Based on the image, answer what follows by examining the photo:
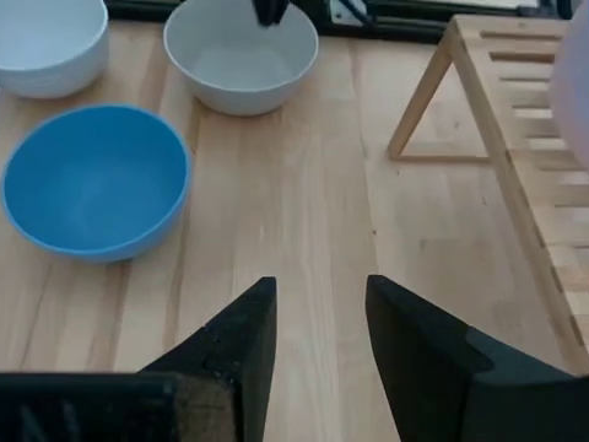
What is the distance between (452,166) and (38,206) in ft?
1.393

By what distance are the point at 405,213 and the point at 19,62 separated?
1.527 ft

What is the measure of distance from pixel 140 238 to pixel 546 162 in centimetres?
28.3

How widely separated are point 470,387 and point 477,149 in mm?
463

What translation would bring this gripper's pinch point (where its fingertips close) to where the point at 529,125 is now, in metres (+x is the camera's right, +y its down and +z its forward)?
(0.148, -0.082, 0.156)

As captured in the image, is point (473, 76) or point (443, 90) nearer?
point (473, 76)

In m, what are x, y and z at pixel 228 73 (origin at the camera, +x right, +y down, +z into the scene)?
(-0.082, -0.184, 0.490)

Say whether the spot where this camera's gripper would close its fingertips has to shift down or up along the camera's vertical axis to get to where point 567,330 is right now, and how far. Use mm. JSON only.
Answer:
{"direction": "down", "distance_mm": 37}

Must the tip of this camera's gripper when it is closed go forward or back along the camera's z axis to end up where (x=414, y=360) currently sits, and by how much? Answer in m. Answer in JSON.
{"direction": "back", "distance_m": 0.034}

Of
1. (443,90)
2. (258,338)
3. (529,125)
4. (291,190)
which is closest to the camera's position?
(258,338)

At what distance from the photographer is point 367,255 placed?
39.1cm

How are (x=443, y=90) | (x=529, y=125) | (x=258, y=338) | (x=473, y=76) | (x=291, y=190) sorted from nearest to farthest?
(x=258, y=338) < (x=529, y=125) < (x=473, y=76) < (x=291, y=190) < (x=443, y=90)

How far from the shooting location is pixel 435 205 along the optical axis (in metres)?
0.429

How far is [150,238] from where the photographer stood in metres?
0.310

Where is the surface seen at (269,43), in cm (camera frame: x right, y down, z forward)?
(-3.2, -22.5, 50.1)

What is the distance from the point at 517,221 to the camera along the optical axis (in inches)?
9.61

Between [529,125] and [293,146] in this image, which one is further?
[293,146]

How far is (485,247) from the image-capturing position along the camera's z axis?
0.411 metres

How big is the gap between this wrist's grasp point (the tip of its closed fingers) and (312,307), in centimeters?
25.9

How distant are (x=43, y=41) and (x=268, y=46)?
0.265 meters

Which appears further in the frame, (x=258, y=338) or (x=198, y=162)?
(x=198, y=162)

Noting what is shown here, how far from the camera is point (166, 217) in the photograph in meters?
0.307

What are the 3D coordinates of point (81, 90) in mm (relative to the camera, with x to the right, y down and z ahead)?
(-251, -154, 456)

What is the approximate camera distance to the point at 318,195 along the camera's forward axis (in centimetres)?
41.9

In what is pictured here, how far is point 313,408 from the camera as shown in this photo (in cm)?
32.0

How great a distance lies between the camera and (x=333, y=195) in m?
0.421

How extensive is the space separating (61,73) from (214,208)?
203mm
